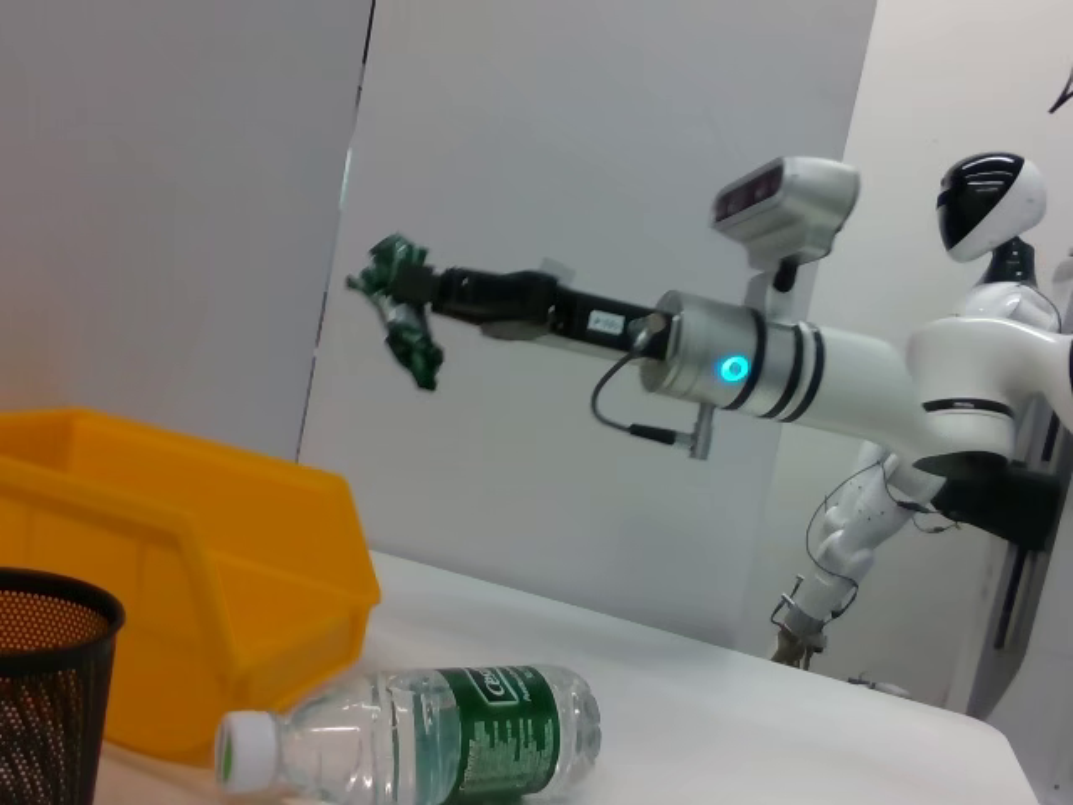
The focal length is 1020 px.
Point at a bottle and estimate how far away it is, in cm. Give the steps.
Location: (508, 730)
Endpoints: (217, 744), (599, 730)
Apparent span = √((599 - 217)² + (744 - 730)²) = 382 px
Real span ≈ 17.7 cm
Depth = focal length · real span / apparent span = 1020 · 17.7 / 382 = 47.3 cm
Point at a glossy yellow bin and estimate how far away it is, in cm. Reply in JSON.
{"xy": [232, 554], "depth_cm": 58.3}
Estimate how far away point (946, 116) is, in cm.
263.1
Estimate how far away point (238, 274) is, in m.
0.759
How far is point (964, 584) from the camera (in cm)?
240.6
